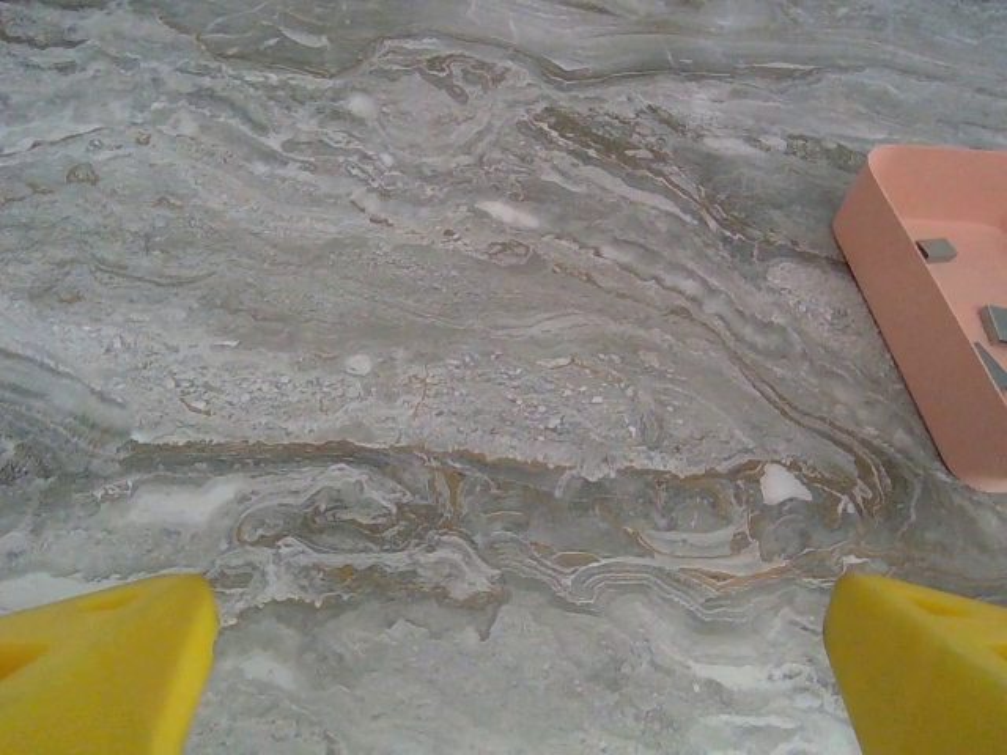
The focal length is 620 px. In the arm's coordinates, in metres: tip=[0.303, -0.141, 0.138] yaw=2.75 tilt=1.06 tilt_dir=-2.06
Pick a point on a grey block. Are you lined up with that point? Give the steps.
Grey block: pixel (938, 250)
Going straight down, the gripper lands at: (458, 709)
Error right in the image: about 0.249 m
Error up in the image: about 0.224 m
Image right, in the arm's axes = (cos(yaw), sin(yaw)) = (cos(2.75), sin(2.75)) = (-0.924, 0.382)
Image up, in the arm's axes = (-sin(yaw), cos(yaw)) = (-0.382, -0.924)
Move = error right * image right + error up * image up = 0.249 * (-0.924, 0.382) + 0.224 * (-0.382, -0.924) = (-0.316, -0.112) m
Target = tip + move = (0.303, -0.141) + (-0.316, -0.112) = (-0.013, -0.253) m
Length of the move = sqrt((-0.316)^2 + (-0.112)^2) = 0.335 m
Lined up (within 0.02 m)? 0.335 >= 0.02, so no
